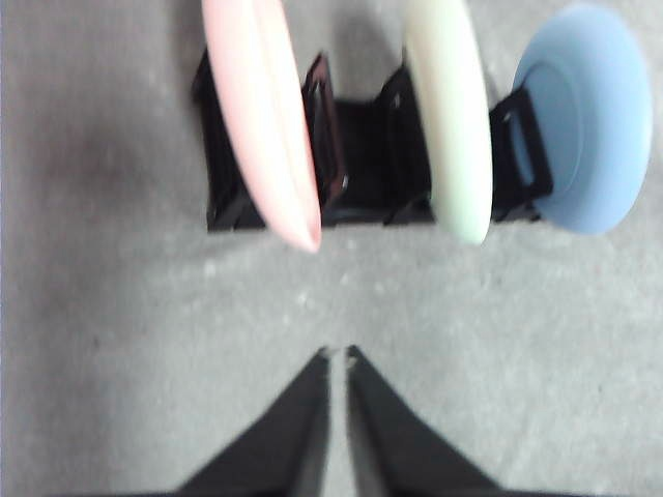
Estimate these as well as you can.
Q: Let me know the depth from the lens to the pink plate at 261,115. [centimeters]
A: 21.2
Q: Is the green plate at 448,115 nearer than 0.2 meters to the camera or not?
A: No
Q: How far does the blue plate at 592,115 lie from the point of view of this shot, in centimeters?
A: 37.5
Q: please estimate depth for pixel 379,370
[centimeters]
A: 38.3
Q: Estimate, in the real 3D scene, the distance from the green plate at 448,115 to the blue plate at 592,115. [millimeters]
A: 161
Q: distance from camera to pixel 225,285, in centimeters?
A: 34.4
